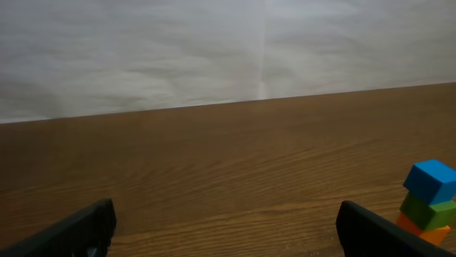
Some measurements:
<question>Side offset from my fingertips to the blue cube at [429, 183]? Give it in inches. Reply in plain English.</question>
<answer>The left/right gap between the gripper fingers and the blue cube at [429, 183] measures 7.0in to the right.</answer>
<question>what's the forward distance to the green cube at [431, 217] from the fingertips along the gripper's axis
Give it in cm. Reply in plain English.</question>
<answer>Along the gripper's pointing direction, the green cube at [431, 217] lies ahead of the fingertips by 9.0cm.</answer>
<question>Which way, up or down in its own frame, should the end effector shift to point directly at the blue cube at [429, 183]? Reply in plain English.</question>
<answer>For pointing at the blue cube at [429, 183], the required vertical shift in the gripper's own frame is down.</answer>
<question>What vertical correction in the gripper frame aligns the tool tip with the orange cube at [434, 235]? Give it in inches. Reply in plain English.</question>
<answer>The gripper's vertical error to the orange cube at [434, 235], expressed in its own frame, is 4.5in down.</answer>
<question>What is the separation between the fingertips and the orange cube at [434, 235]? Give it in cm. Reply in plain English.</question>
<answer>Distance from the claw tips to the orange cube at [434, 235] is estimated at 24.6cm.</answer>
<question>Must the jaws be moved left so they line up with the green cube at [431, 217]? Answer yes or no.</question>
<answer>No</answer>
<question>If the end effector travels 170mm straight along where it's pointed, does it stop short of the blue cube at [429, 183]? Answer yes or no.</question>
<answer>No</answer>
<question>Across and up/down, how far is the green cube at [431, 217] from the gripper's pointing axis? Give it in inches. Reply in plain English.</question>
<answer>To center the green cube at [431, 217] on the tool axis, the gripper moves 7.2in to the right and 3.5in down.</answer>
